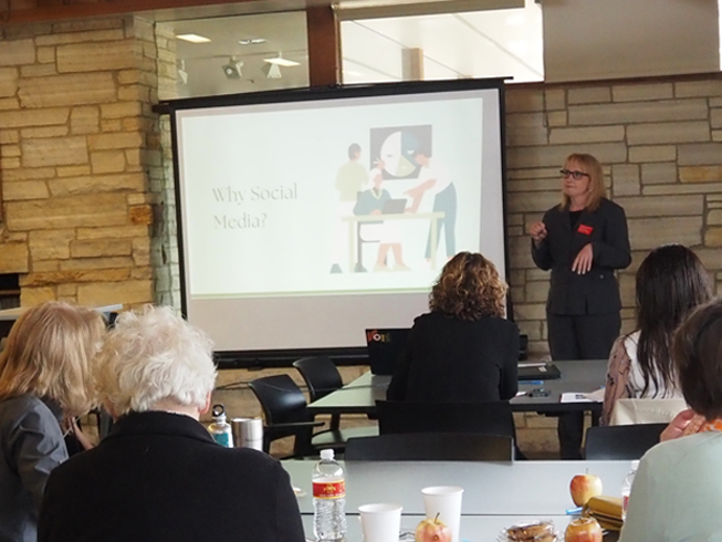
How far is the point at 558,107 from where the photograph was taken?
6119 millimetres

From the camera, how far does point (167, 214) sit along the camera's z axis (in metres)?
6.83

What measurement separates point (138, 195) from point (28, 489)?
4.38m

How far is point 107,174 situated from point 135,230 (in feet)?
1.36

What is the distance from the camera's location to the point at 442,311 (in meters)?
3.69

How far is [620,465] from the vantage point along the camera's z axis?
2606 millimetres

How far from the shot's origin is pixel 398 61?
6.43m

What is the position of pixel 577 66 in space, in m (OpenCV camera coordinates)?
(1.32, -1.24, 6.11)

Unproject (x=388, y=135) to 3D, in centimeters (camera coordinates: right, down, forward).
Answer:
(17, -85, 631)

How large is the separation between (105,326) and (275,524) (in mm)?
1200

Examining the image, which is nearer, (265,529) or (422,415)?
(265,529)

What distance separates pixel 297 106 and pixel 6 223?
2.17 m

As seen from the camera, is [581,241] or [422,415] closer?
[422,415]

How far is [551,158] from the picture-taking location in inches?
242

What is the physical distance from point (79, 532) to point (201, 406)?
1.12ft

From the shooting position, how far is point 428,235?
629cm

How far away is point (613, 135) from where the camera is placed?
238 inches

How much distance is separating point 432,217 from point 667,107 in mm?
1553

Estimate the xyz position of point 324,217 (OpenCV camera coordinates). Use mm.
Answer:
(-232, -342, 6428)

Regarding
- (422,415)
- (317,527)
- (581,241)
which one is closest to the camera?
(317,527)

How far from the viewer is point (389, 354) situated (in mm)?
4424

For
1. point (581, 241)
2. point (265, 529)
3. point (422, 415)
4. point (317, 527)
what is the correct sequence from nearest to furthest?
1. point (265, 529)
2. point (317, 527)
3. point (422, 415)
4. point (581, 241)
